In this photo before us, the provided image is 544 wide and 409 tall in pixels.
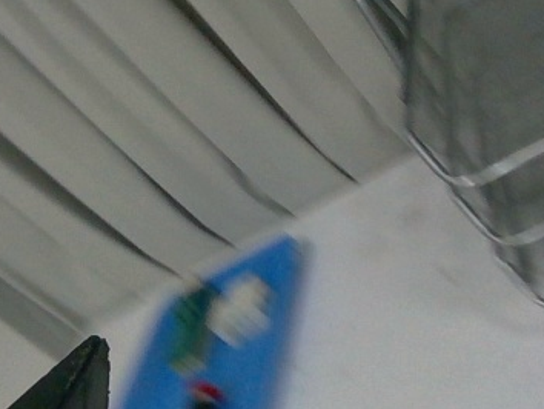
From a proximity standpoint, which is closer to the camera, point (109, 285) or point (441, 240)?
point (441, 240)

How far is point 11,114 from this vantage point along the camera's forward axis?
0.766 metres

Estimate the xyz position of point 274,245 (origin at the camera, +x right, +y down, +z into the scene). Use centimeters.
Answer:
(0.3, 5.1, 76.9)

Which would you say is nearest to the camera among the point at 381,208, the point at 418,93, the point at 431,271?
the point at 418,93

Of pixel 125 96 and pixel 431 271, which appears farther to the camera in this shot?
pixel 125 96

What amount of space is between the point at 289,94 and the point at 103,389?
62.2 cm

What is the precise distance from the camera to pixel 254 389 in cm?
61.8

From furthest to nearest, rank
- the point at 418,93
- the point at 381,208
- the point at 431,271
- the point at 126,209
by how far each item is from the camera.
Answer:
the point at 126,209 > the point at 381,208 > the point at 431,271 > the point at 418,93

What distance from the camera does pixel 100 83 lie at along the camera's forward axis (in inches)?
28.36

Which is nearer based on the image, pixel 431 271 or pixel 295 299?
pixel 431 271

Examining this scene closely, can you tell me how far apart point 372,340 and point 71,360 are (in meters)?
0.504

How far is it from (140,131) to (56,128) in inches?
4.30

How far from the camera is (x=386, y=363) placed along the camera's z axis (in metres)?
0.538

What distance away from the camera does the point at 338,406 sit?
54.6 centimetres

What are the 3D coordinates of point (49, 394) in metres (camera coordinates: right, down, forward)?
(-0.030, 0.026, 0.084)

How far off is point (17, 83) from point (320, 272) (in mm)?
424

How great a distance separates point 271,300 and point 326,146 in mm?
197

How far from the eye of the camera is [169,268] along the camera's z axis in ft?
3.050

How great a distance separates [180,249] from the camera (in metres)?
0.905

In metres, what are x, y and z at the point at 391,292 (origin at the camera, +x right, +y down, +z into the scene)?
(0.116, 0.086, 0.595)

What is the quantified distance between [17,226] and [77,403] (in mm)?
886

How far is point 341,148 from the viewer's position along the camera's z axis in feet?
2.449

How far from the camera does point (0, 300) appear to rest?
0.945 meters
